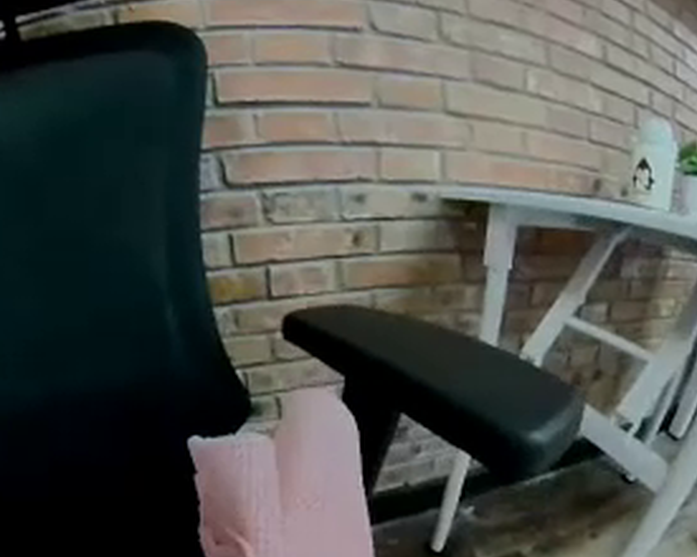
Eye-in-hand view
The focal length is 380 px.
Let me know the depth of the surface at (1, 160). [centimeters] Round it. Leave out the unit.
36
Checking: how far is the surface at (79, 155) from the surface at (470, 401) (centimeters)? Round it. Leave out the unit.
50
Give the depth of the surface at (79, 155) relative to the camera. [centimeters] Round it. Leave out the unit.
41
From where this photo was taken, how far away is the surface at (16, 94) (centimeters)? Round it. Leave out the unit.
38
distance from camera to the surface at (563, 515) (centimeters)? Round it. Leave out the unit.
89
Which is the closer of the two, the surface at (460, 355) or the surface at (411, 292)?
surface at (460, 355)
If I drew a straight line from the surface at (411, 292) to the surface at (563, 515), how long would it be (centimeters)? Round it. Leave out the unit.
78
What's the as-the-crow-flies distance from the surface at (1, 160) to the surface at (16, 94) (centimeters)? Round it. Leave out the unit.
9
